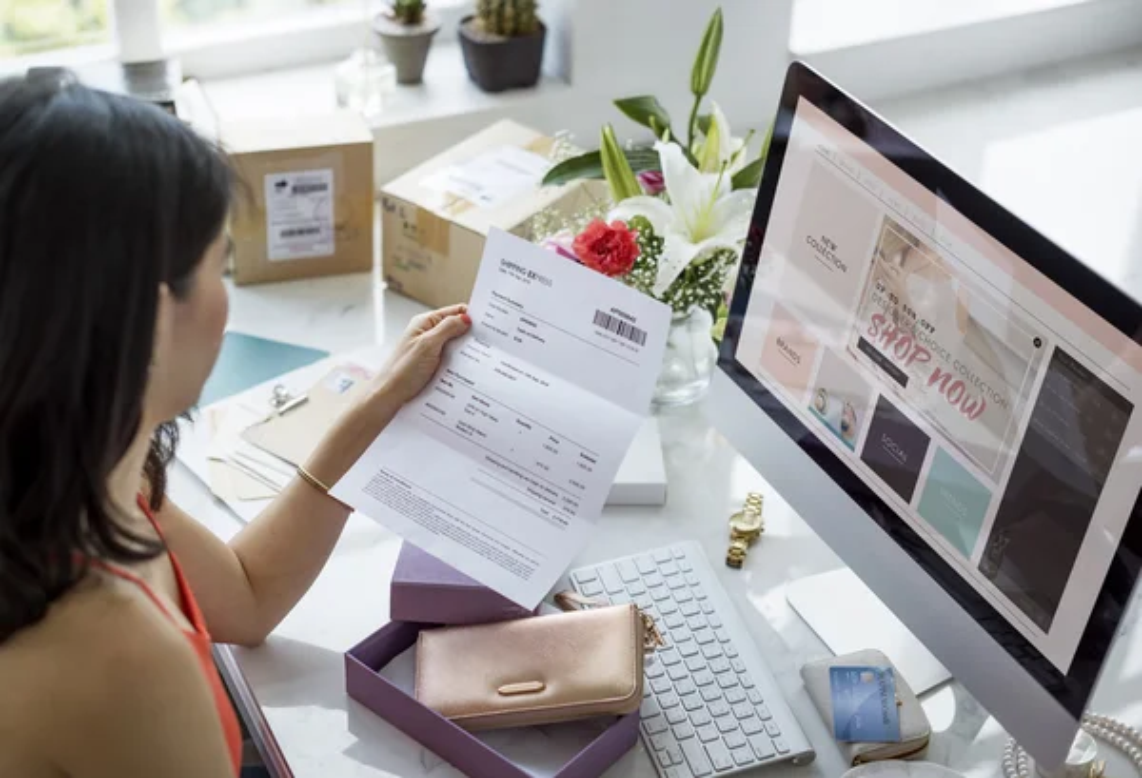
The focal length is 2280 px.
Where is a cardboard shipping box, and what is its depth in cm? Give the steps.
Position in the image: (467, 210)
Opposite edges: (385, 271), (552, 143)
Apparent span = √((552 − 385)² + (271 − 143)²) = 210 px
Actual span ≈ 22.8 cm
Depth = focal length × actual span / apparent span = 2280 × 22.8 / 210 = 247.5 cm
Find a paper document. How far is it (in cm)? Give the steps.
Position in the image: (520, 421)
Opposite edges: (440, 558), (604, 276)
Apparent span = √((604 − 440)² + (558 − 276)²) = 326 px
Actual span ≈ 28.0 cm
Depth = focal length × actual span / apparent span = 2280 × 28.0 / 326 = 195.8 cm
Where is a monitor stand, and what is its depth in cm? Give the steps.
Position in the image: (863, 624)
Opposite edges: (794, 581), (946, 680)
Apparent span = √((946 − 794)² + (680 − 581)²) = 181 px
Actual span ≈ 16.5 cm
Depth = focal length × actual span / apparent span = 2280 × 16.5 / 181 = 207.8 cm
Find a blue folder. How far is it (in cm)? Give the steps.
Position in the image: (254, 364)
Opposite edges: (202, 389), (328, 352)
Apparent span = √((328 − 202)² + (389 − 352)²) = 131 px
Actual span ≈ 13.6 cm
Depth = focal length × actual span / apparent span = 2280 × 13.6 / 131 = 236.7 cm
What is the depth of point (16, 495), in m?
1.614
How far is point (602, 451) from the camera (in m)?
1.944
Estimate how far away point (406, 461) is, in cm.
199.2
